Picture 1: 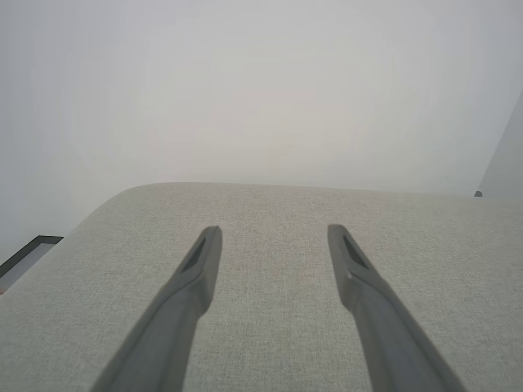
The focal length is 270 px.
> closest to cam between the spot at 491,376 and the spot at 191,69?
the spot at 491,376
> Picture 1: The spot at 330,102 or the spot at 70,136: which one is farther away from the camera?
the spot at 70,136
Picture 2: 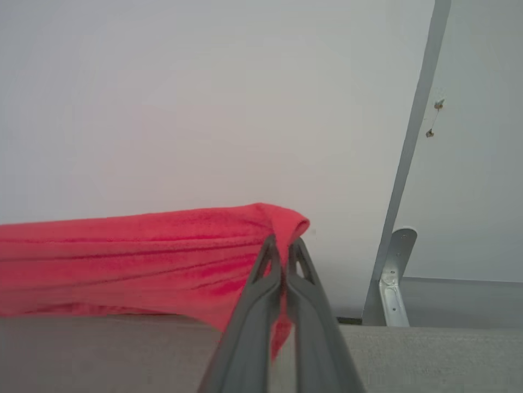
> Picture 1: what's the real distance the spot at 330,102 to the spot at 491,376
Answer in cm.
59.3 cm
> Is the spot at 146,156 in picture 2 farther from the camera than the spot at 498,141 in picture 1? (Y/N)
N
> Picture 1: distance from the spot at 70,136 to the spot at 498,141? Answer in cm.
118.6 cm
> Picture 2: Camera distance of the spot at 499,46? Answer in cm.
31.1 cm
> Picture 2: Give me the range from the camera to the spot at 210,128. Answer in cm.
32.0 cm
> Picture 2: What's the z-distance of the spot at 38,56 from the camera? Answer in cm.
29.1 cm
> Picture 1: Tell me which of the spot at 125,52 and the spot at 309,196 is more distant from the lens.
the spot at 125,52
